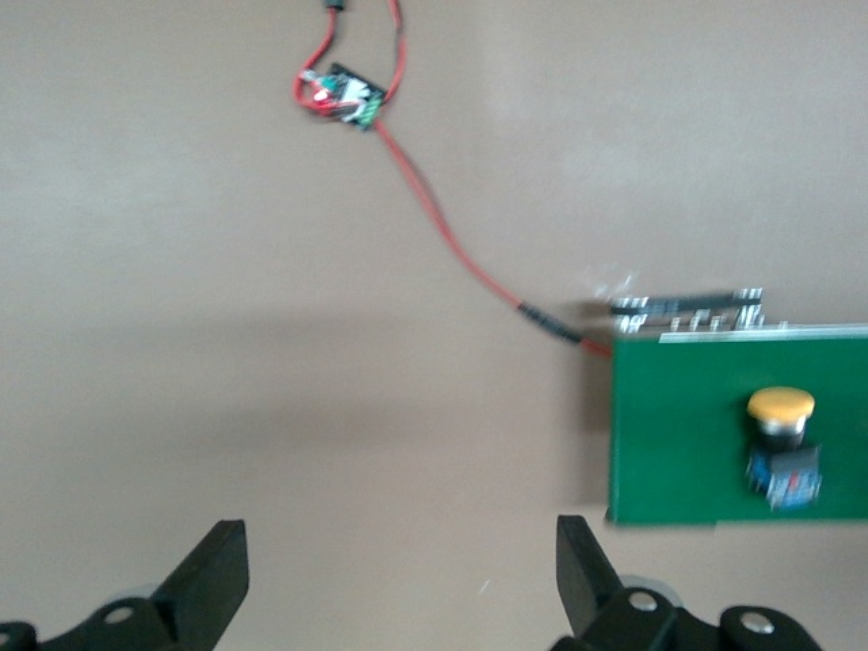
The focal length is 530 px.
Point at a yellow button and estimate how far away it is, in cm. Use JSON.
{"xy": [784, 406], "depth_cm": 37.2}
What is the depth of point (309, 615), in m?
0.51
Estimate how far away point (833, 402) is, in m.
0.38
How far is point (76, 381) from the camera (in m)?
0.47
